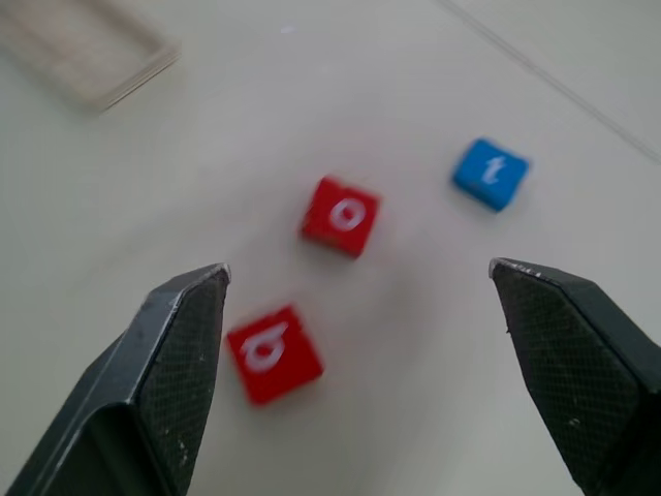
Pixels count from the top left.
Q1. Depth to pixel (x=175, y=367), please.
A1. It's about 68 millimetres away.

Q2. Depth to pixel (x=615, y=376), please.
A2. It's about 61 millimetres away.

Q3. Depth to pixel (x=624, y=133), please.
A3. It's about 225 millimetres away.

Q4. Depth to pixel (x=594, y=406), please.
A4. It's about 65 millimetres away.

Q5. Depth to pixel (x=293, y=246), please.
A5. It's about 181 millimetres away.

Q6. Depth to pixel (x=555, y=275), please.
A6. It's about 79 millimetres away.

